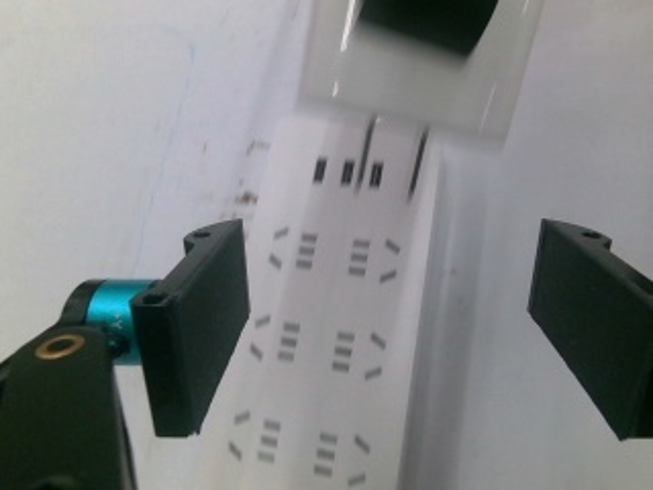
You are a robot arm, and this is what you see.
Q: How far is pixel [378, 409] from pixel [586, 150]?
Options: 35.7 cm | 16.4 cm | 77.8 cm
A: 16.4 cm
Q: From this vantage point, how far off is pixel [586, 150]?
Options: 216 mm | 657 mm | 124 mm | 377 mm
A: 216 mm
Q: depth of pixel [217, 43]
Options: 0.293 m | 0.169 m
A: 0.293 m
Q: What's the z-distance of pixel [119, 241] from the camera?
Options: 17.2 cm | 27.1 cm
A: 27.1 cm
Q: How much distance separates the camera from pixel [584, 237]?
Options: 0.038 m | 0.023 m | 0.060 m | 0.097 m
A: 0.097 m
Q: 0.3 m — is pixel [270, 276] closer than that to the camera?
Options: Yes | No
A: Yes
